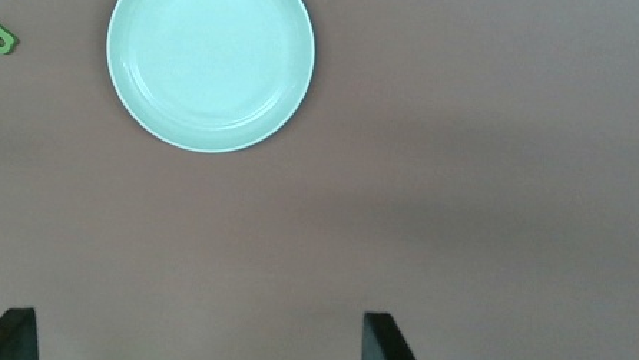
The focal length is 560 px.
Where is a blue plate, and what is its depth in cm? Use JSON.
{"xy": [211, 35], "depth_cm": 54.7}
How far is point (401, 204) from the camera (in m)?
0.60
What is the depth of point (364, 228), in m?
0.61
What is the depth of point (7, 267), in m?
0.63
